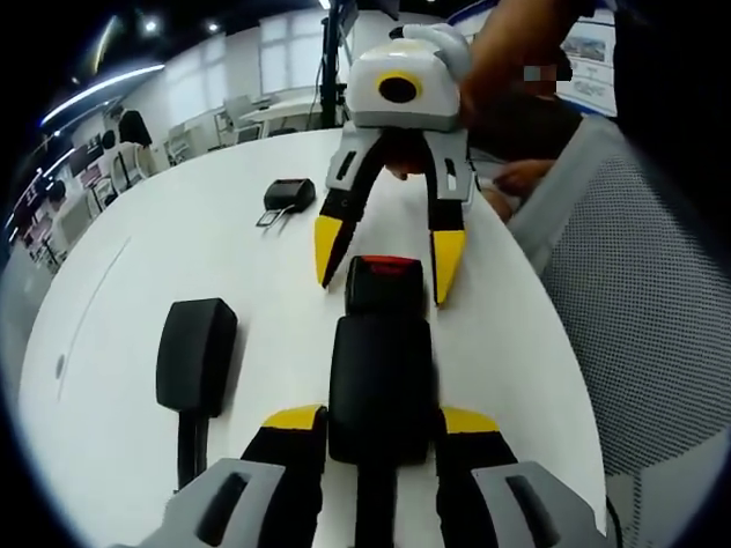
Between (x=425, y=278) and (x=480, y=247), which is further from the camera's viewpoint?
(x=480, y=247)

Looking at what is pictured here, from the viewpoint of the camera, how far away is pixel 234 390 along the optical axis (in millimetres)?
124

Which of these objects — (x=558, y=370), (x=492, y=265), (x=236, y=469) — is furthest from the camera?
(x=492, y=265)

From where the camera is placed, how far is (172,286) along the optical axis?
187 millimetres

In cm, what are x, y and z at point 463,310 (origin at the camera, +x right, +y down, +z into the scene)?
(6.9, 2.5, 16.2)

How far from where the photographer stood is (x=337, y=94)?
2.258 ft

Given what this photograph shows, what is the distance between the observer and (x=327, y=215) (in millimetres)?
168

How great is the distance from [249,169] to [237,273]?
11.33 inches

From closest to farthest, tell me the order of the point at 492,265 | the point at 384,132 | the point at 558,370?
the point at 558,370 → the point at 384,132 → the point at 492,265

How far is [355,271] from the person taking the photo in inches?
5.98

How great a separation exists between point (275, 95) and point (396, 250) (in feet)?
12.235

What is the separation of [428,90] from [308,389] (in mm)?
194

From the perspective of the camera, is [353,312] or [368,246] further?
[368,246]

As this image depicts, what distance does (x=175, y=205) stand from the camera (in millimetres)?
324

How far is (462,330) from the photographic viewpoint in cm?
15.1

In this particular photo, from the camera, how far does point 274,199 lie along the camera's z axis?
24.4 centimetres

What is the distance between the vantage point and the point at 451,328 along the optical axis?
15.2cm

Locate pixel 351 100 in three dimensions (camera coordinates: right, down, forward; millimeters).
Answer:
(-11, -117, 135)

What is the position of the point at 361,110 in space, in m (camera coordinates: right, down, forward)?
(-0.004, -0.112, 0.140)

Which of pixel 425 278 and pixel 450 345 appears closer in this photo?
pixel 450 345

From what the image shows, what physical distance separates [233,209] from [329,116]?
0.666 meters

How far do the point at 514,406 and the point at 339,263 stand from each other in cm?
15.4

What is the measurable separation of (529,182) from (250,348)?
2.597 ft
